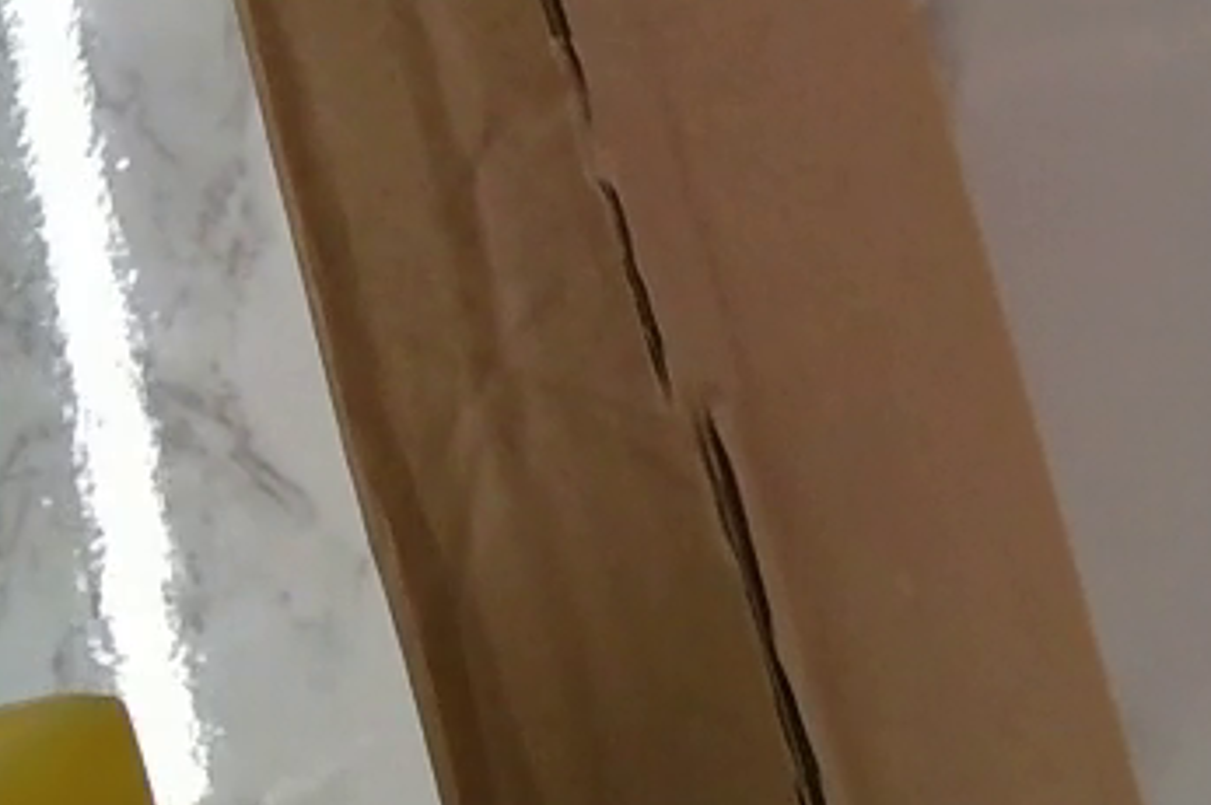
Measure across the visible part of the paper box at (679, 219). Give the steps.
Real size: about 6.3 cm
Edges: (315, 314), (949, 149)
Size in pixels = sqrt((949 - 315)^2 + (314 - 149)^2) = 655 px
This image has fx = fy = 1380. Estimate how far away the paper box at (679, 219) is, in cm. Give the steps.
Distance = focal length * real size / size in pixels = 1380 * 6.3 / 655 = 13.3 cm
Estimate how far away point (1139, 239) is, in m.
0.30
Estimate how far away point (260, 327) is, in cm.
28.1
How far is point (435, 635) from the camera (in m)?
0.13
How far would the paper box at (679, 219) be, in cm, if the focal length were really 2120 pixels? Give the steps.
Distance = focal length * real size / size in pixels = 2120 * 6.3 / 655 = 20.4 cm
